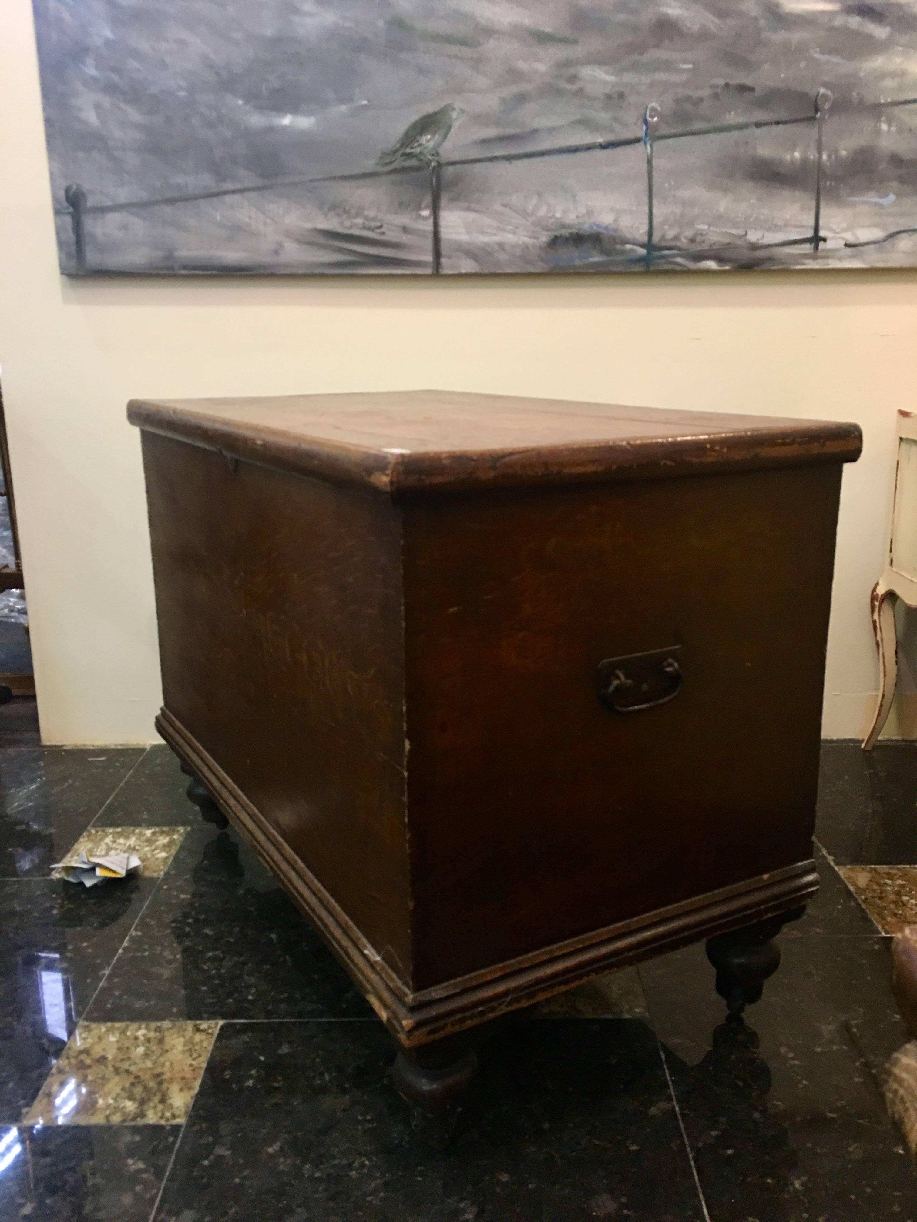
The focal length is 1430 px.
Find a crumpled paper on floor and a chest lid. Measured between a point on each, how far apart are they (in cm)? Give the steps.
Crumpled paper on floor: pixel (97, 868), depth ≈ 263.4 cm
Chest lid: pixel (488, 439), depth ≈ 173.0 cm
Difference in the image plane ≈ 98.1 cm
Depth difference = 263.4 − 173.0 = 90.4 cm
Distance = √(difference in the image plane² + depth difference²) = √(98.1² + 90.4²) = 133.4 cm
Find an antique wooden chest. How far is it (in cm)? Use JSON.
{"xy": [500, 675], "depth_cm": 174.8}
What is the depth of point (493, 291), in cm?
310.1
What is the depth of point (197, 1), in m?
2.863
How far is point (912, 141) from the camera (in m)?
2.990
